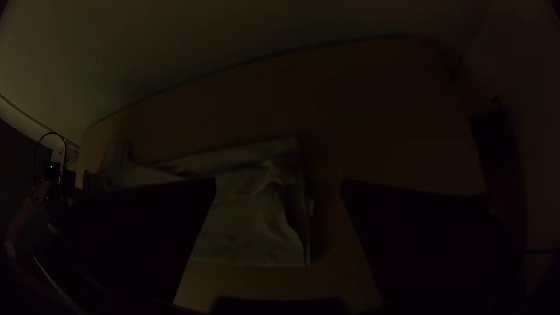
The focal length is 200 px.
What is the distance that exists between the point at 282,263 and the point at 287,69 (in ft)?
1.070

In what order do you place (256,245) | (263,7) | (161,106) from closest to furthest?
(256,245) < (263,7) < (161,106)

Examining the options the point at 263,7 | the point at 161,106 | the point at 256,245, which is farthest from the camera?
the point at 161,106

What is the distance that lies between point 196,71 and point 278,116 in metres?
0.254

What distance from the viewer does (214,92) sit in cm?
38.7

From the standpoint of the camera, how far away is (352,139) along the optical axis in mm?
282

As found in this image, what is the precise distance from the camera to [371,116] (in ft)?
0.943

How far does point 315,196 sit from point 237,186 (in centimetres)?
11.6

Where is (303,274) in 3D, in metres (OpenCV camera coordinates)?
(0.034, 0.197, 0.227)

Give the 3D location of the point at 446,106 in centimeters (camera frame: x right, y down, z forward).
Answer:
(28.9, -4.6, 25.4)

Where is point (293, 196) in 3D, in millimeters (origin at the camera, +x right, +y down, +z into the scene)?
(19, 84, 255)

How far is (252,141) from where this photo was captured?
323 mm

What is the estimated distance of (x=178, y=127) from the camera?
38.0 cm

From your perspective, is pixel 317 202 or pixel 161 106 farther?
pixel 161 106

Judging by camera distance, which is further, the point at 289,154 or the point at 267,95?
the point at 267,95

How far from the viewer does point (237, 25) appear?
0.336 metres

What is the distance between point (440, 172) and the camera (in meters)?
0.225

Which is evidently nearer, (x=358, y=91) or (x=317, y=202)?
(x=317, y=202)

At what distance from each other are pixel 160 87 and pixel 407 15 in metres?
0.626

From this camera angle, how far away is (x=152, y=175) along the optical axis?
34.0 cm

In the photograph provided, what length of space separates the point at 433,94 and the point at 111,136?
81.8cm

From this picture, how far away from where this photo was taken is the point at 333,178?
26.9 cm

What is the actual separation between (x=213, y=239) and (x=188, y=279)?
0.347 ft
